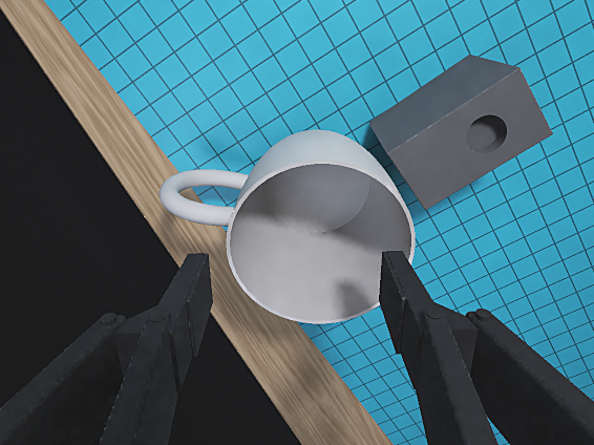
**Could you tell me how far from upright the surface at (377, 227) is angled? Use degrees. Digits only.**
8

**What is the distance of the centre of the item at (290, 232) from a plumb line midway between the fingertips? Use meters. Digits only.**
0.011

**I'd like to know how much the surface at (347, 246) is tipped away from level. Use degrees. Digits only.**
80

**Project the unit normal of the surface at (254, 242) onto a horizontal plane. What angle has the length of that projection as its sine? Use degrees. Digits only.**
85

